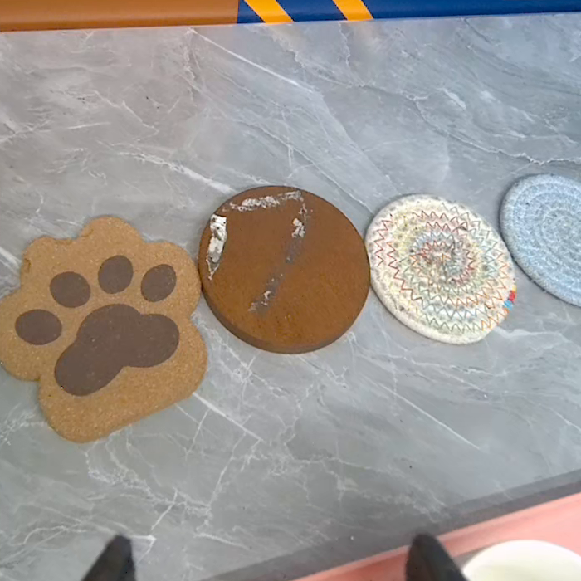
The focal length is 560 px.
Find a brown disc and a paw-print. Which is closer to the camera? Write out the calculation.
Brown disc: at (285, 265), depth ≈ 34.8 cm
Paw-print: at (96, 334), depth ≈ 31.1 cm
Compare the depths: 31.1 < 34.8
Answer: paw-print
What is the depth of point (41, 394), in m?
0.291
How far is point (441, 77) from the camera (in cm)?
48.5
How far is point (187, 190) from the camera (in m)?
0.381
